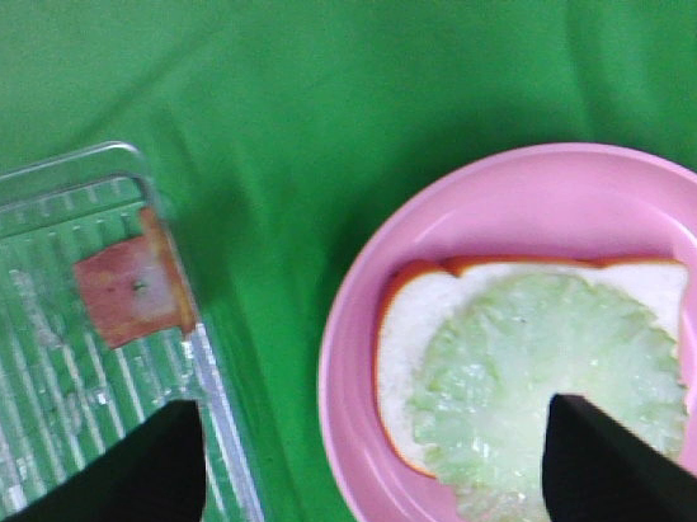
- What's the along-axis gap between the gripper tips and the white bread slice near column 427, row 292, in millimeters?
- 141 millimeters
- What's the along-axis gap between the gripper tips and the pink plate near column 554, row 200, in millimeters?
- 162 millimeters
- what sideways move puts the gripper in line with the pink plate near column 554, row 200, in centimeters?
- 8.1 centimeters to the right
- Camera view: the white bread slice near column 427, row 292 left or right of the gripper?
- right
